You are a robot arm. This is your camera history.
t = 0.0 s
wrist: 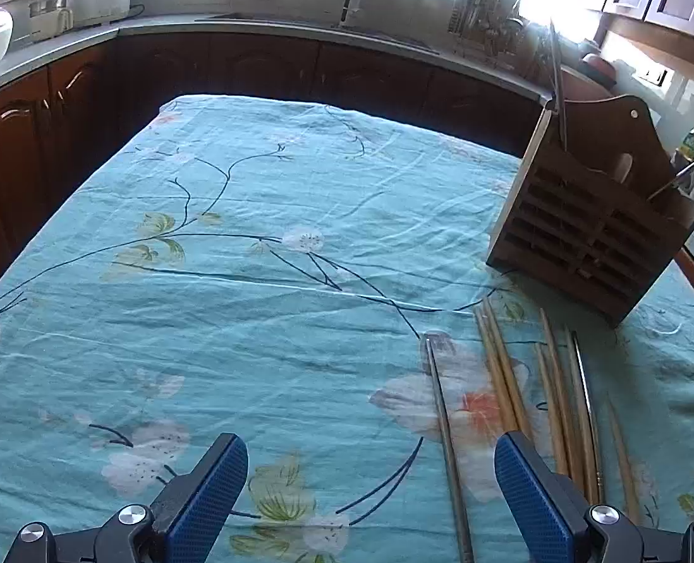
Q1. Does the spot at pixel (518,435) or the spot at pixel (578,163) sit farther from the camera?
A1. the spot at pixel (578,163)

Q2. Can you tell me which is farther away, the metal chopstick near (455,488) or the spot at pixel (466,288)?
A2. the spot at pixel (466,288)

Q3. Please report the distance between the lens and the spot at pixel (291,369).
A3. approx. 19.9 centimeters

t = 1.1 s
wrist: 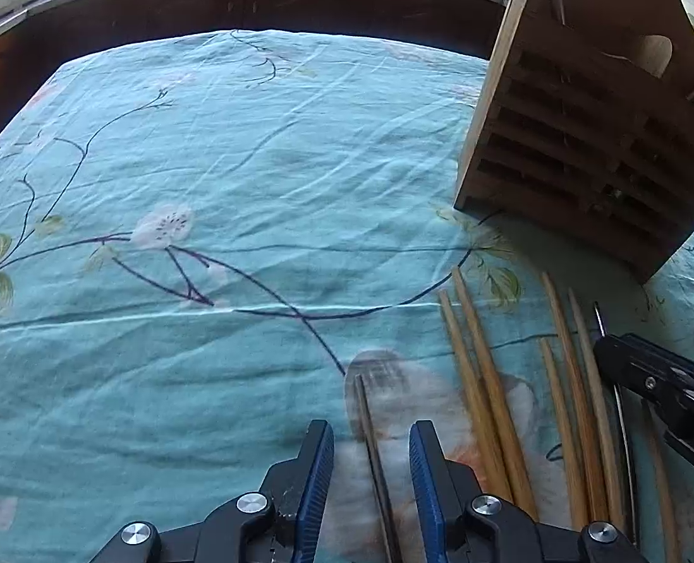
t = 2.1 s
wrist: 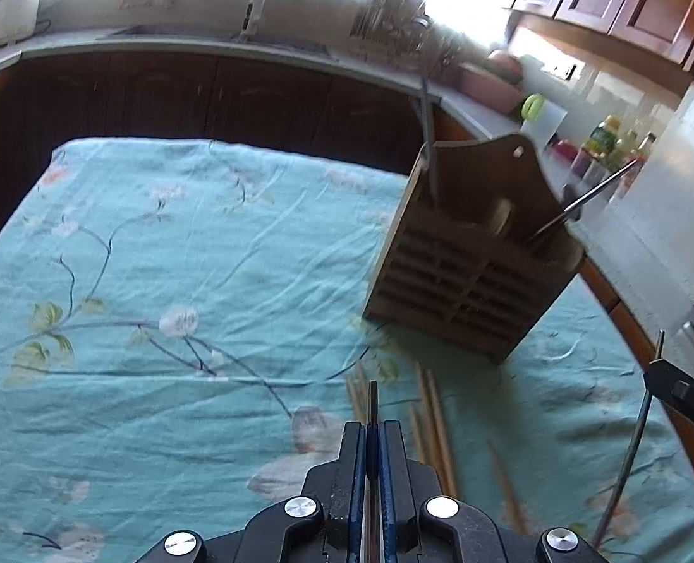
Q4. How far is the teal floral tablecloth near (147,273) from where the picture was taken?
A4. approx. 29.7 centimeters

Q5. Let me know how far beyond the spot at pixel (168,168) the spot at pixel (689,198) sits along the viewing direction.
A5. approx. 18.8 centimeters

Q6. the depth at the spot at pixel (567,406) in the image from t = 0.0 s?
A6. approx. 20.8 centimeters

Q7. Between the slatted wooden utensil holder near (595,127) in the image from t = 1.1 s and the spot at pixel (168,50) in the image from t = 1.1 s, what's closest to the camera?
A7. the slatted wooden utensil holder near (595,127) in the image from t = 1.1 s

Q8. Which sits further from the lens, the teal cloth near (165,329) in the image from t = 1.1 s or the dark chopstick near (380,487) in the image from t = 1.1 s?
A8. the teal cloth

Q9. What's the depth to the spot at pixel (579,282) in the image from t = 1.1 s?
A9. approx. 18.5 centimeters

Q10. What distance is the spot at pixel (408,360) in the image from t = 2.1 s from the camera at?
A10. approx. 30.9 centimeters

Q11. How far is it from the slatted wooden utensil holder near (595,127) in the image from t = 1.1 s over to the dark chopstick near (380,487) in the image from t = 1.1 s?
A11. approx. 18.0 centimeters

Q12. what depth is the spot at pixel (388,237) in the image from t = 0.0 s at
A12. approx. 30.6 centimeters

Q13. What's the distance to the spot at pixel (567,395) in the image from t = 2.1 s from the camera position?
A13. approx. 33.1 centimeters

